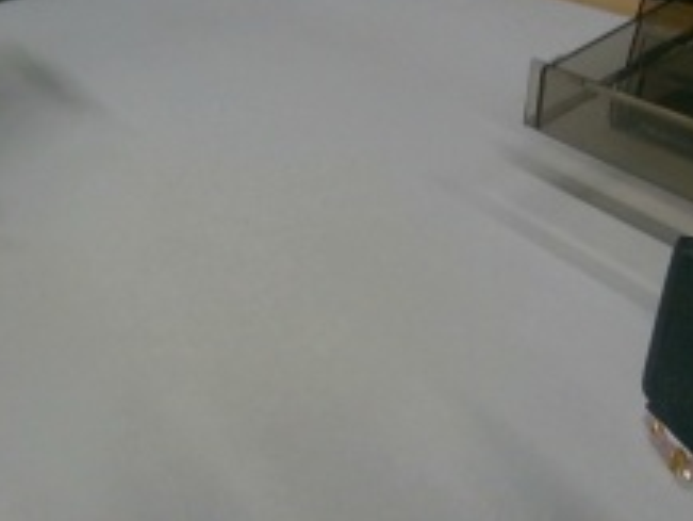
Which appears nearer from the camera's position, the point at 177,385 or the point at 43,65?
the point at 177,385

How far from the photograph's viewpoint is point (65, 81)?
403mm

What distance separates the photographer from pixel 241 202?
1.016 ft

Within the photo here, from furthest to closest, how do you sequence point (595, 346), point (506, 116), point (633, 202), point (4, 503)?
point (506, 116), point (633, 202), point (595, 346), point (4, 503)

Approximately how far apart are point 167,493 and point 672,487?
141mm

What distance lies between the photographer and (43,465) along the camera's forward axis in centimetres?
20.5

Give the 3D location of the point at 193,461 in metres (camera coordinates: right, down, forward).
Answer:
(-0.047, 0.061, 0.209)

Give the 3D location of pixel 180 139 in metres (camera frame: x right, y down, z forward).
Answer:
(-0.087, -0.064, 0.353)

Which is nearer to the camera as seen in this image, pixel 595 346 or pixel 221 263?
pixel 595 346

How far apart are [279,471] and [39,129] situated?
9.89 inches

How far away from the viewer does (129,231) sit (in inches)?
11.55

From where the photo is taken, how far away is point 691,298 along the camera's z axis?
0.086 meters

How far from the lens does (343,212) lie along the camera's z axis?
30.5 centimetres

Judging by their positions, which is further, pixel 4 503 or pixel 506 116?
pixel 506 116

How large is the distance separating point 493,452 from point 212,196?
16.6 cm

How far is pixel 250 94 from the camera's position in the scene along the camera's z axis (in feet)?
1.281

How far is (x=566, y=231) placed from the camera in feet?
0.982

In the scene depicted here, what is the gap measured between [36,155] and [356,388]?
0.711 ft

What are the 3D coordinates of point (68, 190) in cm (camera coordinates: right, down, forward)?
(-13.3, -3.3, 31.7)

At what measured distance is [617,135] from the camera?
0.895 ft

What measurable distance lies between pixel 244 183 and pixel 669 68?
19.4 cm

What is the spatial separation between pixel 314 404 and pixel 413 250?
0.283 ft

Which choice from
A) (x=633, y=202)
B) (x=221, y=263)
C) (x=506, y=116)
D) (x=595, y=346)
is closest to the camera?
(x=595, y=346)
